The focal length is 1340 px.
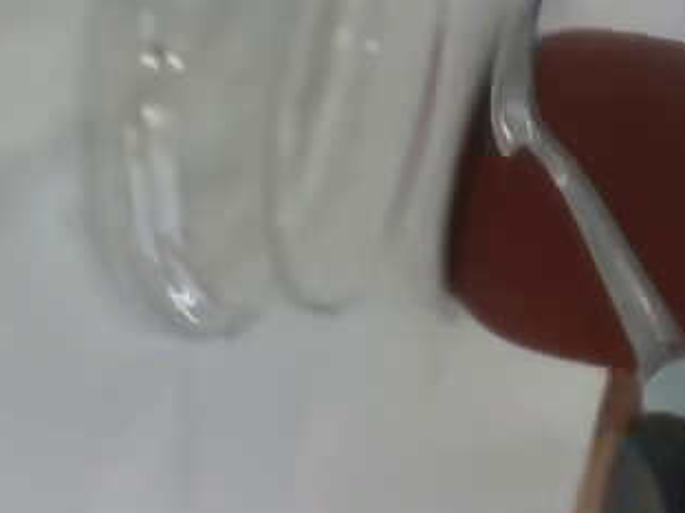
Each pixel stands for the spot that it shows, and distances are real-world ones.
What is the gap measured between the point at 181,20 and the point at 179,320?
51mm

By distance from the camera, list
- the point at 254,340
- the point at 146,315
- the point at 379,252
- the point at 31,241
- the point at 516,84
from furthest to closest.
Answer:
the point at 516,84 > the point at 379,252 > the point at 254,340 > the point at 146,315 > the point at 31,241

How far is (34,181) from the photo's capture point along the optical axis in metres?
0.164

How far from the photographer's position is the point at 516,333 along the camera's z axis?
1.218ft

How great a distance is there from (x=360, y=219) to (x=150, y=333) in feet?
0.302

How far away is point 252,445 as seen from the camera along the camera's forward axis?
26.3cm

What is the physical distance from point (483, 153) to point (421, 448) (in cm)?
9.7

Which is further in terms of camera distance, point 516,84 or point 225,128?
point 516,84

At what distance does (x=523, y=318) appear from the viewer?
1.187 feet

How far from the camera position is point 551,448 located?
67.4 cm

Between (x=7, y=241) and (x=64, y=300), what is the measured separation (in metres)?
0.019

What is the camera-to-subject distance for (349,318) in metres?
0.302

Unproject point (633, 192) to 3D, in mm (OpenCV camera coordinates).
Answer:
(70, -16, 335)

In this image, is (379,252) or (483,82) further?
(483,82)

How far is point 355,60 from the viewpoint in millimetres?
261

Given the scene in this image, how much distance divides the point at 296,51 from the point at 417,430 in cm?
18.1

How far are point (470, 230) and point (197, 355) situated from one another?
0.145 meters

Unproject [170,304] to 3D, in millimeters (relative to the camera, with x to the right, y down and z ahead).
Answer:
(-27, 8, 210)

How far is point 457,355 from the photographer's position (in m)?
0.415

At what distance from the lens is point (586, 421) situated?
795 millimetres

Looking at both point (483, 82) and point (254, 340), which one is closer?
point (254, 340)

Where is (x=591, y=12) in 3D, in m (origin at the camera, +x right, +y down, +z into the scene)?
(0.088, -0.087, 0.487)

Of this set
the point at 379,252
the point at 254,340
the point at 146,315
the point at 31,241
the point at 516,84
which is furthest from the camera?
the point at 516,84
